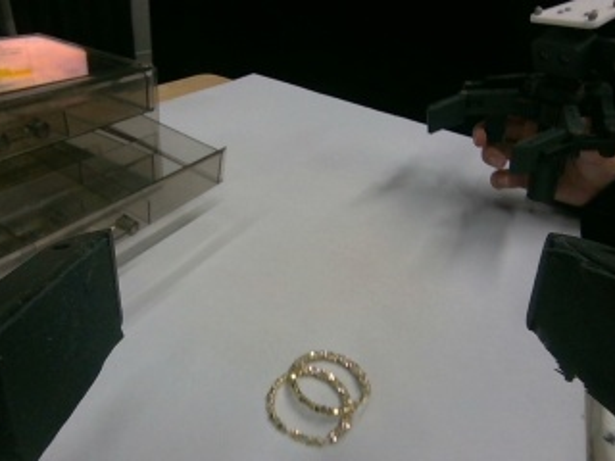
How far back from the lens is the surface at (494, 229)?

About 39.4cm from the camera.

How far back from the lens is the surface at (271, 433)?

About 20.3cm from the camera.

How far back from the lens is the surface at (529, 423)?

About 23.2cm from the camera.

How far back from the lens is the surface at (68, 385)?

About 6.9cm from the camera.

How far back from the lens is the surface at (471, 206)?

About 42.4cm from the camera.

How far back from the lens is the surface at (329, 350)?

About 25.0cm from the camera.

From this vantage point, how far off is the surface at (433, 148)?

Looks like 53.5cm.

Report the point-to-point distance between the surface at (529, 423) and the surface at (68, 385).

That's roughly 24.2cm.

